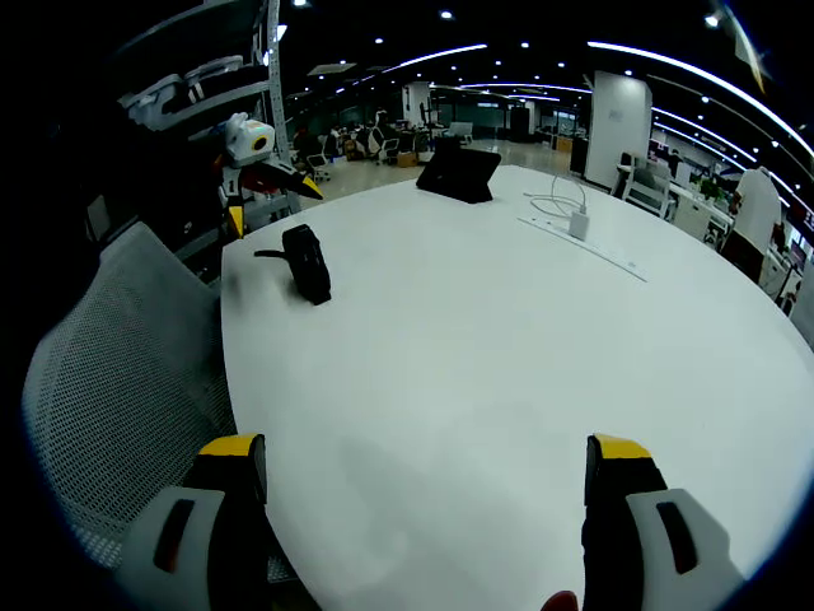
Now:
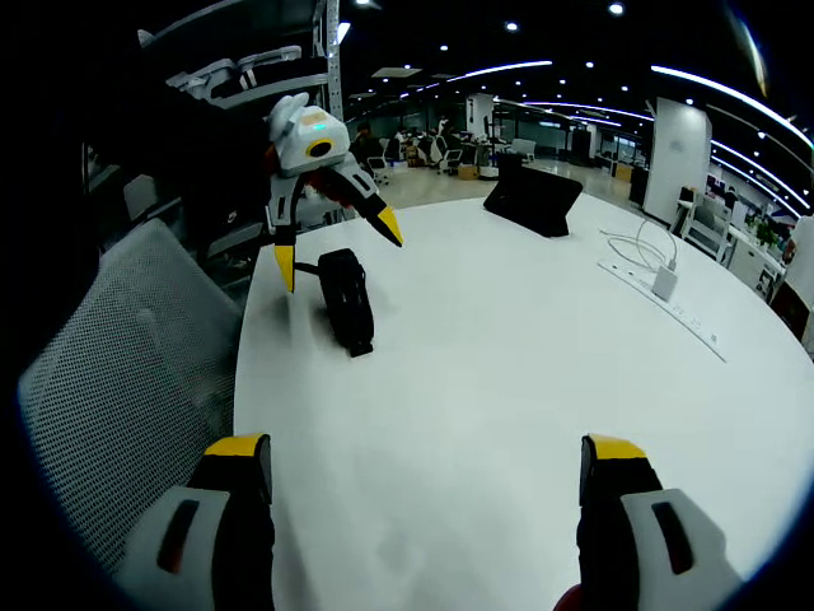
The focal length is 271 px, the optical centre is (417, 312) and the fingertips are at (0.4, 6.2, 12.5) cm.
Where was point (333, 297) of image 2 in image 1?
[297, 261]
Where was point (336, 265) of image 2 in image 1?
[297, 237]
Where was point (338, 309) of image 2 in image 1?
[301, 268]
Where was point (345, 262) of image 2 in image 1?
[304, 233]
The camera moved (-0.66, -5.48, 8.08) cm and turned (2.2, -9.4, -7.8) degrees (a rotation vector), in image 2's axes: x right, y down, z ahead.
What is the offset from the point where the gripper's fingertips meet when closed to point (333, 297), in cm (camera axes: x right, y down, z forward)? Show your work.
In image 1: (297, 261)
Lens distortion: too large to triangulate
Depth ≈ 26.1 cm
Right of the camera ≈ -8.4 cm
Down from the camera ≈ -1.5 cm
Offset = (right, down, depth) - fingertips = (-8.4, -1.5, 26.1) - (0.4, 6.2, 12.5) = (-8.8, -7.7, 13.6) cm
Between the fingers? no
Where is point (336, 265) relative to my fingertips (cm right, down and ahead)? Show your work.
In image 1: (297, 237)
Lens distortion: too large to triangulate
Depth ≈ 25.8 cm
Right of the camera ≈ -8.1 cm
Down from the camera ≈ -4.7 cm
Offset = (right, down, depth) - fingertips = (-8.1, -4.7, 25.8) - (0.4, 6.2, 12.5) = (-8.5, -10.9, 13.3) cm
Between the fingers? no
